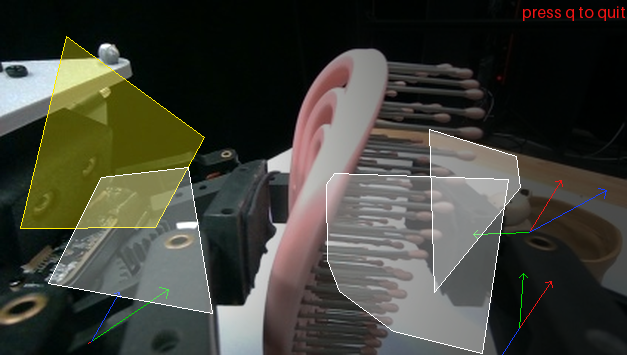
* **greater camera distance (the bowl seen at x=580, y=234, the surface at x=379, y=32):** the surface at x=379, y=32
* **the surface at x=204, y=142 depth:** 1.2m
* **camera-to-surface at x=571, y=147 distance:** 1.6m
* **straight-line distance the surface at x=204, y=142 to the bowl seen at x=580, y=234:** 1.1m
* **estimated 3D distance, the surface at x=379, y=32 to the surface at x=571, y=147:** 1.2m
